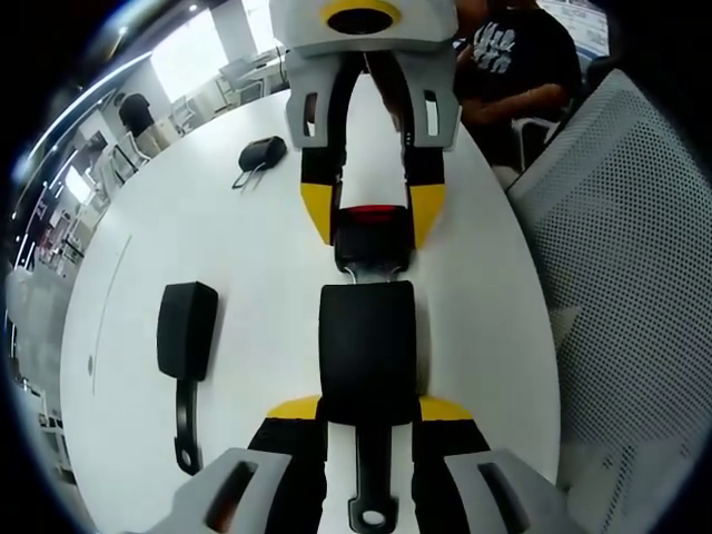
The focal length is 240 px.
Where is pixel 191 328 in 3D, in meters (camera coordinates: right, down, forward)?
(-0.125, 0.032, 0.132)

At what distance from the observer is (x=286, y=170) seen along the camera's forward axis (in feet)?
0.741

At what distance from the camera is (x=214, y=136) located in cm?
35.3

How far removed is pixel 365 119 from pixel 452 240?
0.223 m

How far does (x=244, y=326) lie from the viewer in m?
0.152

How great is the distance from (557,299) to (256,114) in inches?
22.66

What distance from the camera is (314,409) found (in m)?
0.087

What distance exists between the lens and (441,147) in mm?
114

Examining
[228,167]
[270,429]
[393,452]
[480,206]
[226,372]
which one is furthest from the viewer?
[228,167]

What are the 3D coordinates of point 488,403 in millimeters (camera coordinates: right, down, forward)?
(72, 71, 112)

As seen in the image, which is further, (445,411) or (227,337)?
(227,337)

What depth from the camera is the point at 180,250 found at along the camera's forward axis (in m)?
0.200

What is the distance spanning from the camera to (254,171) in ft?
0.755

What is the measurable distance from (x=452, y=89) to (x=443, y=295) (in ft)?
0.413

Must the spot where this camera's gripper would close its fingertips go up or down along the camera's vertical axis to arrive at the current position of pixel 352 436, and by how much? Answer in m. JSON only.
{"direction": "down", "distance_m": 0.029}

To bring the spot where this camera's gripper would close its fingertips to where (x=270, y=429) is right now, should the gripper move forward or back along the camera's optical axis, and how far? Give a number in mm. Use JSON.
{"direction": "back", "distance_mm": 46}

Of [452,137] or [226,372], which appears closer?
[452,137]

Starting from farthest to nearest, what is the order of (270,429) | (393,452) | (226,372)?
(226,372)
(393,452)
(270,429)

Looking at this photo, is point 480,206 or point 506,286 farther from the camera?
point 480,206

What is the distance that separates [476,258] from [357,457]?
0.484 feet

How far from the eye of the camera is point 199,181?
0.855 ft

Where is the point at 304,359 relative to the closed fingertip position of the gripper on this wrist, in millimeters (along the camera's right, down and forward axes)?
(-42, -11, 22)

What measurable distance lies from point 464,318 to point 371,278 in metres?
0.065

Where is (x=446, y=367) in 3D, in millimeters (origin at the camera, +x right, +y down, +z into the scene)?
(46, 49, 126)

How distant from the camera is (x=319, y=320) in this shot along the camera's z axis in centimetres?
11.7

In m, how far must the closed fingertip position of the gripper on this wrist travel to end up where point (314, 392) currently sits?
0.038

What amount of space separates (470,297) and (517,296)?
3.7 cm
